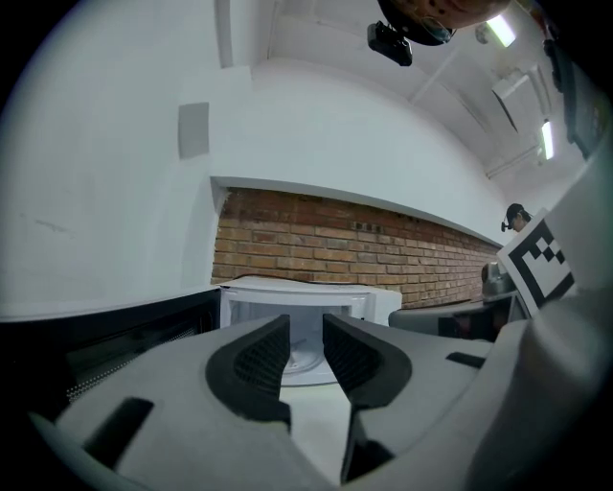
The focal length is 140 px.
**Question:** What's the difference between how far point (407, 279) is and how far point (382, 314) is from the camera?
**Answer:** 48.8 cm

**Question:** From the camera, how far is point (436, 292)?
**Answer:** 81.2 cm

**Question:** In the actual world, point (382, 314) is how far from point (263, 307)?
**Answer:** 43.0 cm

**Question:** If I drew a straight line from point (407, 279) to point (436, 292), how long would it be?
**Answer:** 34.8 cm

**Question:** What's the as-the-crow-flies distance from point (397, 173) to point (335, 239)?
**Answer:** 52.5 cm

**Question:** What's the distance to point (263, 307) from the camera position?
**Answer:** 53.4 cm

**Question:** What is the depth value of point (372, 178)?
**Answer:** 64.2 cm

